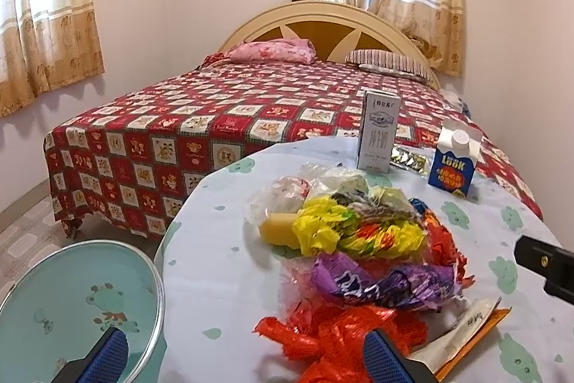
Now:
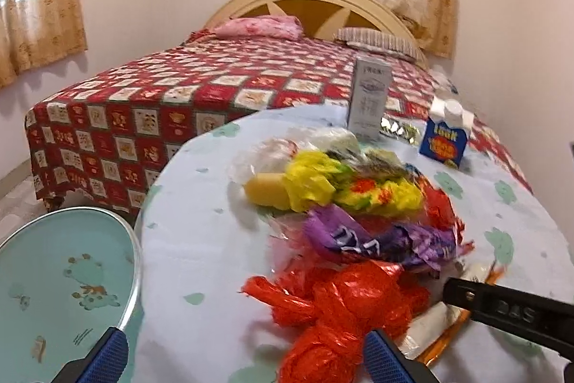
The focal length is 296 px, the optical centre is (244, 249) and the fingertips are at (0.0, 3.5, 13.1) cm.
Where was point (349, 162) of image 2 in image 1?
[356, 205]
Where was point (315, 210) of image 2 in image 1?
[321, 258]
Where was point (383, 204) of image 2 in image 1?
[386, 248]
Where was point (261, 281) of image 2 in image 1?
[272, 321]
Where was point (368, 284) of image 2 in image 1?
[365, 327]
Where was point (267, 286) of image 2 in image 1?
[277, 326]
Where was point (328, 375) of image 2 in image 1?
out of view
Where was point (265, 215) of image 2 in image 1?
[278, 255]
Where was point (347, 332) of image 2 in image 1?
[346, 368]
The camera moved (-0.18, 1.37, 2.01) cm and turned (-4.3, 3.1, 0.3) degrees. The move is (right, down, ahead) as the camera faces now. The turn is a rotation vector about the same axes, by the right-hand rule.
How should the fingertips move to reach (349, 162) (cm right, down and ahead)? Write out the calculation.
Match in image 1: (356, 205)
Lens distortion: too large to triangulate
Depth: about 22.2 cm
Right of the camera: about 8.5 cm
Down from the camera: about -7.1 cm
Offset = (right, down, depth) - fingertips = (8.5, -7.1, 22.2) - (0.0, 3.5, 13.1) = (8.5, -10.6, 9.1) cm
Would the fingertips close on that exact spot? no
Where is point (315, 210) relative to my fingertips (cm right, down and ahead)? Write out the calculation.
Match in image 1: (321, 258)
Lens distortion: too large to triangulate
Depth: about 16.0 cm
Right of the camera = (x - centre x) * depth / focal length = (315 - 244) * 16.0 / 296 = 3.8 cm
Down from the camera = (y - centre y) * depth / focal length = (210 - 249) * 16.0 / 296 = -2.1 cm
Offset = (right, down, depth) - fingertips = (3.8, -2.1, 16.0) - (0.0, 3.5, 13.1) = (3.8, -5.6, 2.9) cm
Would the fingertips close on that exact spot? no
